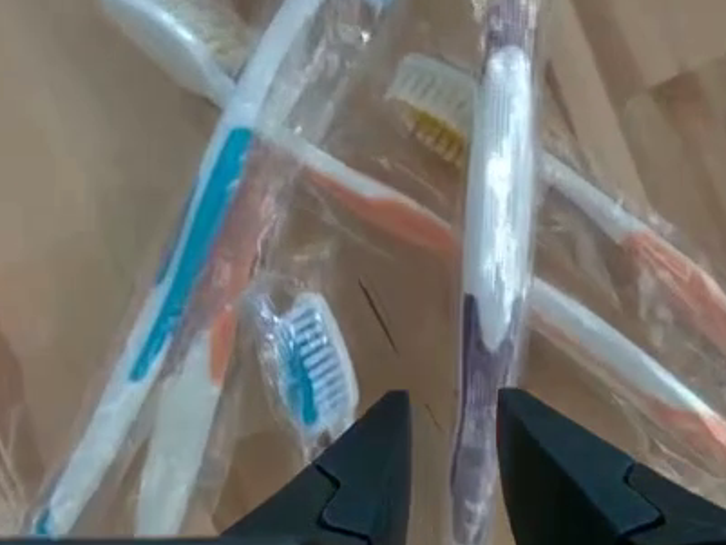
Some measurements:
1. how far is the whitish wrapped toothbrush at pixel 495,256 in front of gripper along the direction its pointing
Roughly 0.022 m.
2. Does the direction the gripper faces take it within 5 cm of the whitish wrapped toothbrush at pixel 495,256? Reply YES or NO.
YES.
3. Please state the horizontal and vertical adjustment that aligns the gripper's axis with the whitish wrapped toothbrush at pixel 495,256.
Right 0.008 m, then up 0.023 m.
